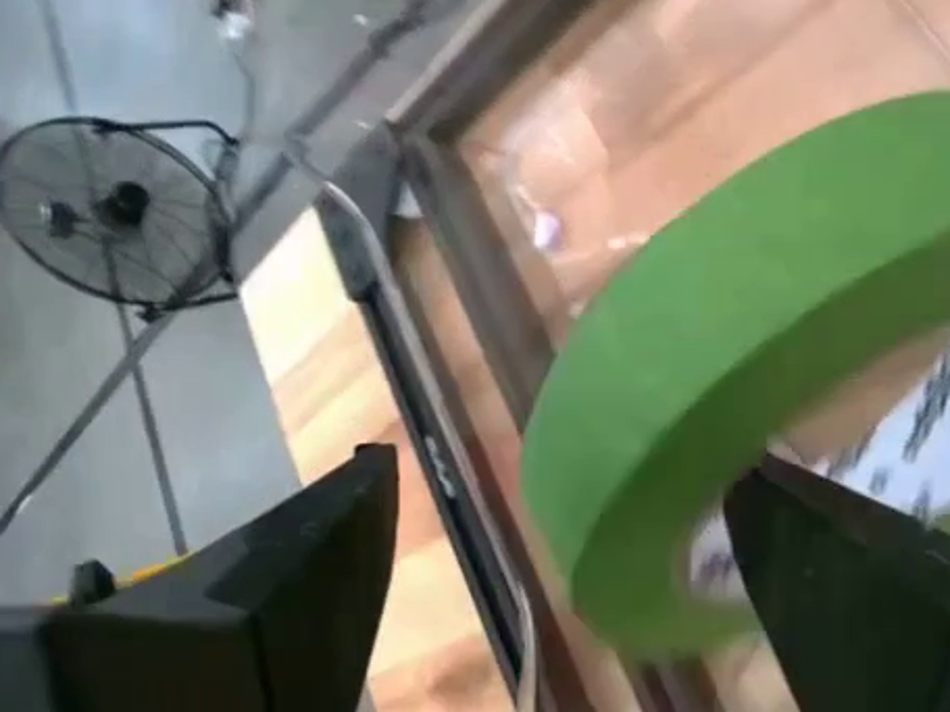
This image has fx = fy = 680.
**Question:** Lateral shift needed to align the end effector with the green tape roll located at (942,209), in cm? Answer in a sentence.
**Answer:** The off-center distance of the green tape roll located at (942,209) from the gripper centerline is 3.8 cm right.

